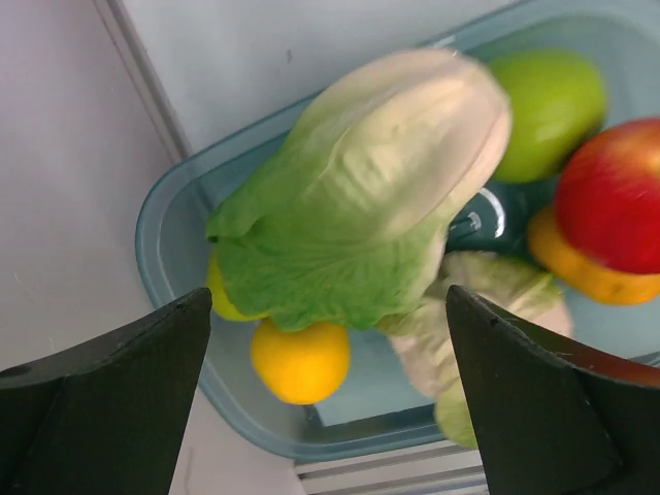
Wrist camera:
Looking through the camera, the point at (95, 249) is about 24.5 cm away.
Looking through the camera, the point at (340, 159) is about 18.1 cm away.
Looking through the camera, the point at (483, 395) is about 11.2 cm away.
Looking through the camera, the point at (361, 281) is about 21.5 cm away.
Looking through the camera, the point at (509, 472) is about 9.6 cm away.
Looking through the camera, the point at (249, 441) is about 33.8 cm away.
